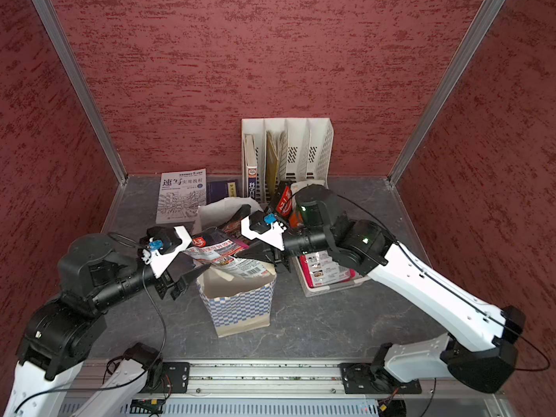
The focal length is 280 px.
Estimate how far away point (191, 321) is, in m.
0.85
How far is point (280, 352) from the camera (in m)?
0.80
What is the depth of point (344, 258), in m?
0.46
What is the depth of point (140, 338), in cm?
82.0
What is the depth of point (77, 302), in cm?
40.3
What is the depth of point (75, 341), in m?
0.37
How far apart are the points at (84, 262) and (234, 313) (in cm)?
42.8
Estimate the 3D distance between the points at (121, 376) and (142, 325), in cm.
24.4
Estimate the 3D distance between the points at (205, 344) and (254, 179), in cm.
52.6
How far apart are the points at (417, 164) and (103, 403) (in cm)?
122.4
